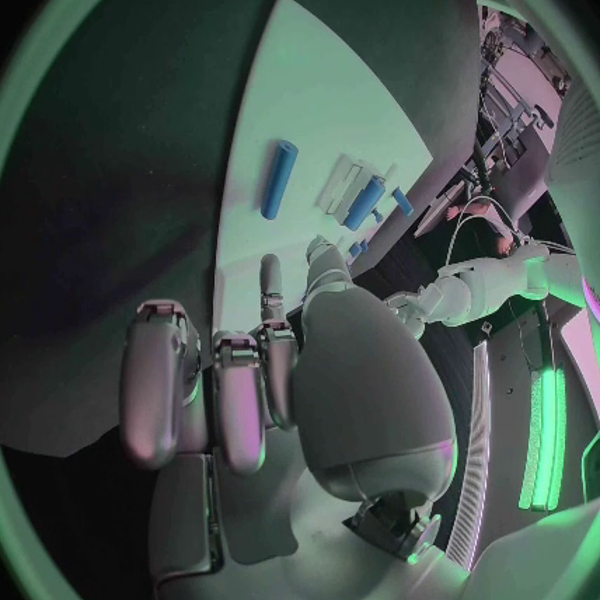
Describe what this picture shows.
A fisheye view shows a robotic hand reaching toward a pale table with several blue parts on it, with another robot arm and a glowing green light at the right.
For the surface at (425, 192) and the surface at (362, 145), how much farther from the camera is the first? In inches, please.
11.3 inches.
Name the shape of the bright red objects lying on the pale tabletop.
The objects there are blue, not red; the largest is a cylinder.
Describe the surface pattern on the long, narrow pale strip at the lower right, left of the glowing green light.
Fine parallel ridges
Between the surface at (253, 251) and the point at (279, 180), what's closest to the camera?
The point at (279, 180).
